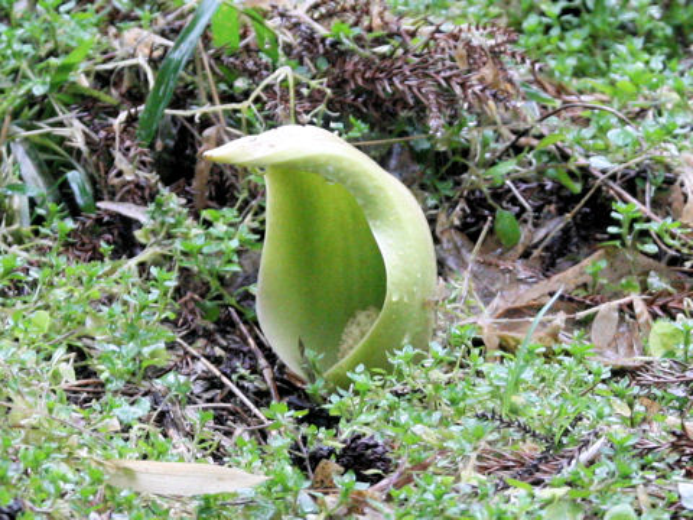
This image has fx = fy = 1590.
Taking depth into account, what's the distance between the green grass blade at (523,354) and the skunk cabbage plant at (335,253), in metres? Straight line: 0.150 metres.
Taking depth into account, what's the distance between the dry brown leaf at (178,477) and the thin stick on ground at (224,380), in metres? Straight line: 0.150 metres.
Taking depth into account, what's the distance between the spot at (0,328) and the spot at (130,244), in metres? Straight line: 0.149 metres.
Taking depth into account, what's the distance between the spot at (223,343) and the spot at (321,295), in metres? Straight line: 0.066 metres.
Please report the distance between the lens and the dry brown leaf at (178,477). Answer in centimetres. It's about 67.2 centimetres away.
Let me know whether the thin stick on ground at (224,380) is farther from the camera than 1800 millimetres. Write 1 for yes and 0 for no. 0
